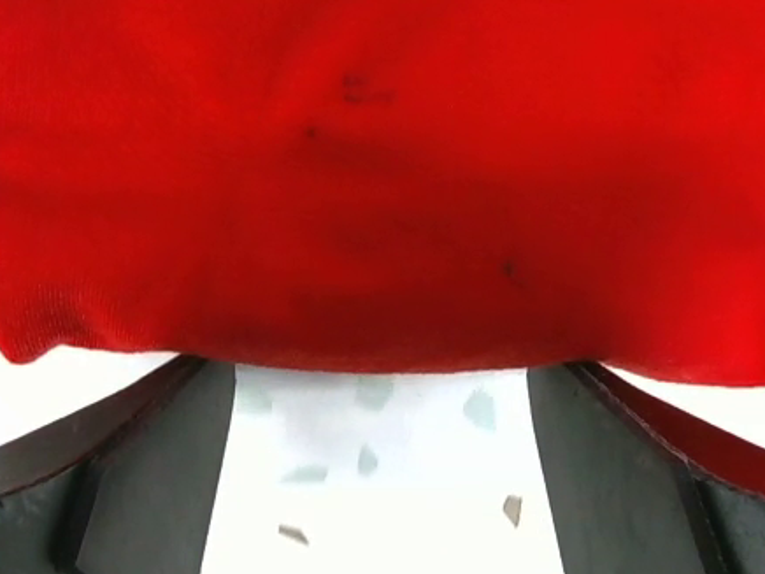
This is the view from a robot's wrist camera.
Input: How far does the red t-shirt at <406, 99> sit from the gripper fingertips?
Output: 57 millimeters
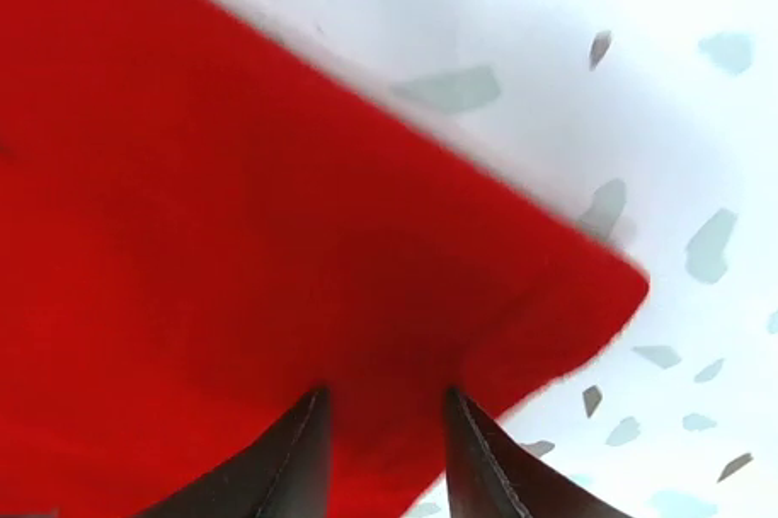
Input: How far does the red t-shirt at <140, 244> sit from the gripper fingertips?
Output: 61 millimeters
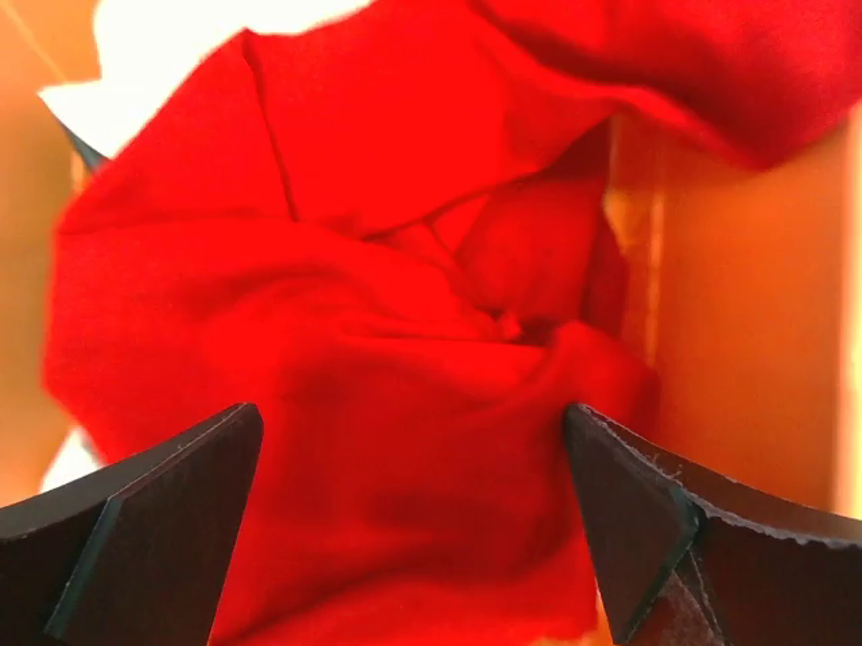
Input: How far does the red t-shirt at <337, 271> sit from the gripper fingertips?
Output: 48 millimeters
